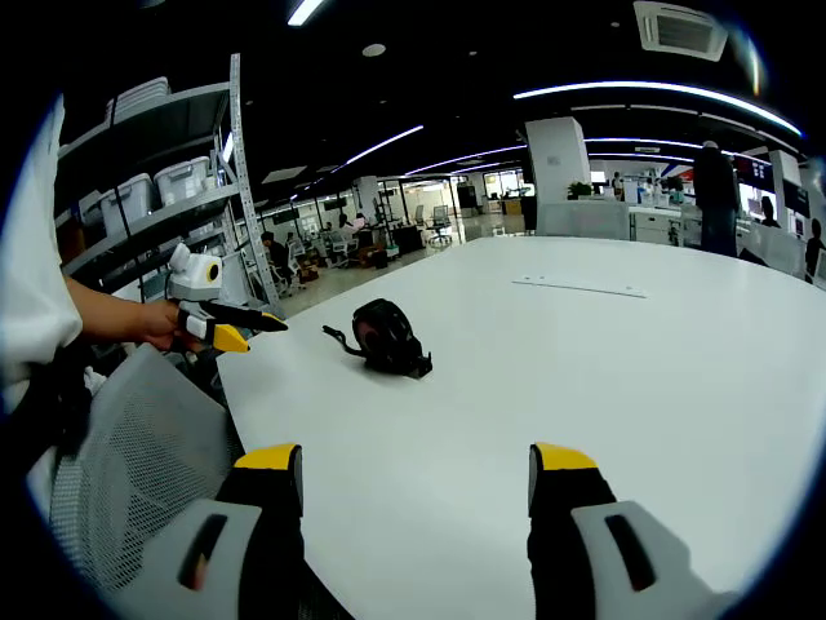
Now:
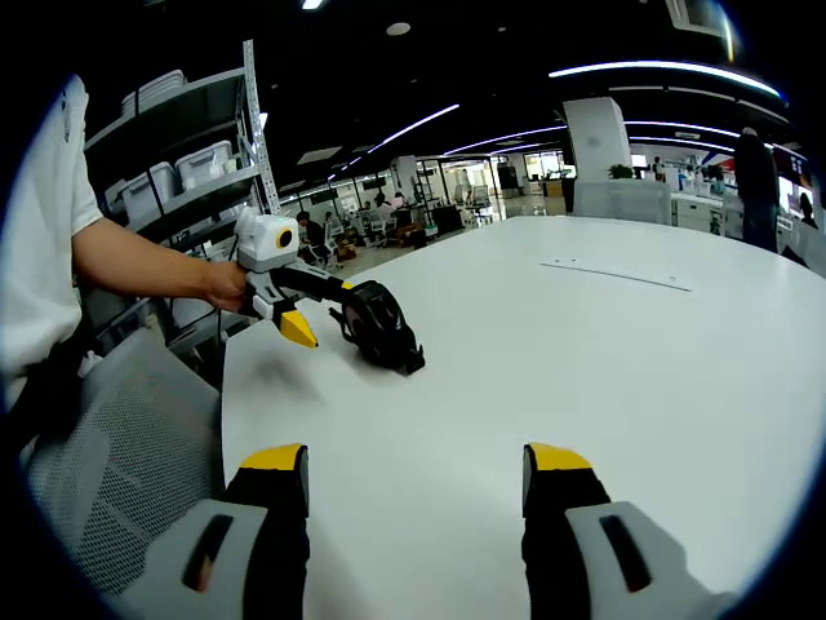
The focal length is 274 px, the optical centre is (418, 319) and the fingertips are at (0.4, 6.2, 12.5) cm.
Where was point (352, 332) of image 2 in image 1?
[363, 345]
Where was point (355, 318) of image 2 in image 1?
[369, 331]
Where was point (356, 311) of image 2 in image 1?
[371, 325]
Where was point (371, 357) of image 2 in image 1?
[380, 366]
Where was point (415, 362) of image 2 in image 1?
[425, 367]
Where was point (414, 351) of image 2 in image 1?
[423, 358]
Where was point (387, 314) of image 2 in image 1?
[401, 326]
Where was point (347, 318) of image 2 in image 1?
[358, 332]
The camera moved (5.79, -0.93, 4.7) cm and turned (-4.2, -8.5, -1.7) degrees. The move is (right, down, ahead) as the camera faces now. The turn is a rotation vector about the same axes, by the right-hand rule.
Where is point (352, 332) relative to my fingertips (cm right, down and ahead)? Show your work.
Match in image 1: (363, 345)
Lens distortion: small
Without the rotation = (363, 345) rotated by (4.2, 8.5, 1.7) degrees = (404, 324)
Disparity in x = 404 − 352 = 52 px
Pixels from centre = 404 − 418 = -14 px
Depth = (focal length × move right − pixels from centre × move ahead) ÷ disparity = (274 × 5.79 − (-14) × 4.7) ÷ 52 = (1586.46 − (-65.8)) ÷ 52 = 1652.26 ÷ 52 = 31.8 cm
Right of the camera = (x − centre x) × depth ÷ focal length = (352 − 418) × 31.8 ÷ 274 = -7.7 cm
Down from the camera = (y − centre y) × depth ÷ focal length = (332 − 319) × 31.8 ÷ 274 = 1.5 cm
Offset = (right, down, depth) − fingertips = (-7.7, 1.5, 31.8) − (0.4, 6.2, 12.5) = (-8.1, -4.7, 19.3) cm
Between the fingers? no
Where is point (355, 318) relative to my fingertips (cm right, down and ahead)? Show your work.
Match in image 1: (369, 331)
Lens distortion: small
Without the rotation = (369, 331) rotated by (4.2, 8.5, 1.7) degrees = (410, 310)
Disparity in x = 410 − 355 = 55 px
Pixels from centre = 410 − 418 = -8 px
Depth = (focal length × move right − pixels from centre × move ahead) ÷ disparity = (274 × 5.79 − (-8) × 4.7) ÷ 55 = (1586.46 − (-37.6)) ÷ 55 = 1624.06 ÷ 55 = 29.5 cm
Right of the camera = (x − centre x) × depth ÷ focal length = (355 − 418) × 29.5 ÷ 274 = -6.8 cm
Down from the camera = (y − centre y) × depth ÷ focal length = (318 − 319) × 29.5 ÷ 274 = -0.1 cm
Offset = (right, down, depth) − fingertips = (-6.8, -0.1, 29.5) − (0.4, 6.2, 12.5) = (-7.2, -6.3, 17.0) cm
Between the fingers? no
